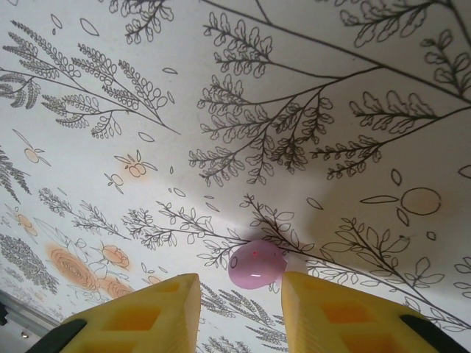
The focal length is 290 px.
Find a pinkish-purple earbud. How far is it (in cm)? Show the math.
Location: (257, 264)
Edge pixels: (229, 278), (282, 251)
Apparent span = √((282 − 229)² + (278 − 251)²) = 59 px
Actual span ≈ 2.1 cm
Depth = focal length × actual span ÷ apparent span = 290 × 2.1 ÷ 59 = 10.3 cm
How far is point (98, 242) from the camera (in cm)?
15.5
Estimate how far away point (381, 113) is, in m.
0.068
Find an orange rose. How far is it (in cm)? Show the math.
Location: (69, 265)
Edge pixels: (53, 249), (94, 290)
Apparent span = √((94 − 53)² + (290 − 249)²) = 58 px
Actual span ≈ 3.8 cm
Depth = focal length × actual span ÷ apparent span = 290 × 3.8 ÷ 58 = 19.0 cm
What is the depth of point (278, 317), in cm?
12.7
